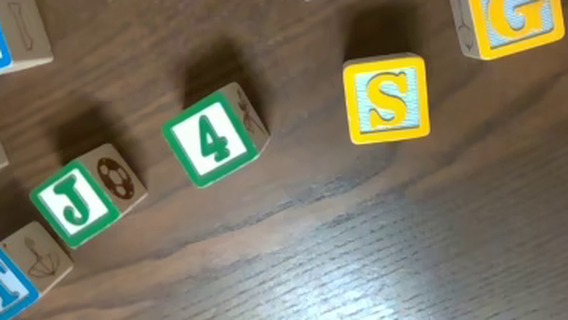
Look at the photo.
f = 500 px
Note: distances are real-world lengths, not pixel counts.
Between the spot at pixel (242,182) and the spot at pixel (46,163), the distance is 95 mm.
The segment joining the spot at pixel (299,39) and the spot at pixel (159,43) has a length of 61 mm.
From the lens, the spot at pixel (300,26) is about 211 mm away.
The spot at pixel (159,43) sits 220 mm from the camera.
From the viewpoint of this photo, the spot at pixel (323,51) is 213 mm away.
The estimated distance from the spot at pixel (300,26) to the spot at pixel (323,51) is 14 mm.
The estimated depth of the spot at pixel (46,163) from the camera is 240 mm.
